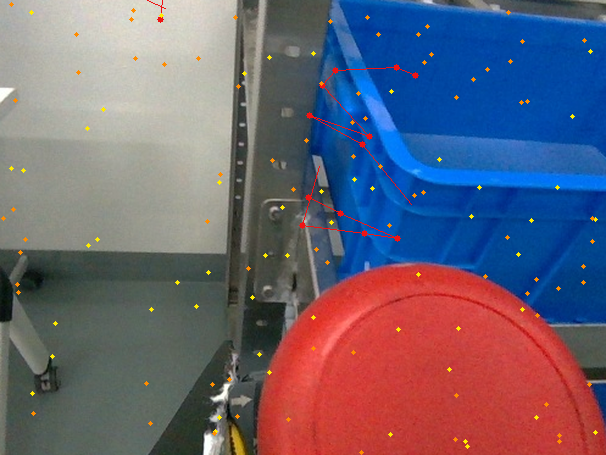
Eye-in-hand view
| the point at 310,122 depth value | 427 millimetres |
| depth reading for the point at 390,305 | 68 millimetres |
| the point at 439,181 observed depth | 292 millimetres |
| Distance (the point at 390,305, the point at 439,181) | 236 millimetres |
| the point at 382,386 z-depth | 63 millimetres |
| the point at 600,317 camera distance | 431 millimetres |
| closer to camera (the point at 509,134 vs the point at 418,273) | The point at 418,273 |
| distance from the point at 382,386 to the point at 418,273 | 17 millimetres |
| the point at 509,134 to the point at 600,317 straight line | 304 millimetres |
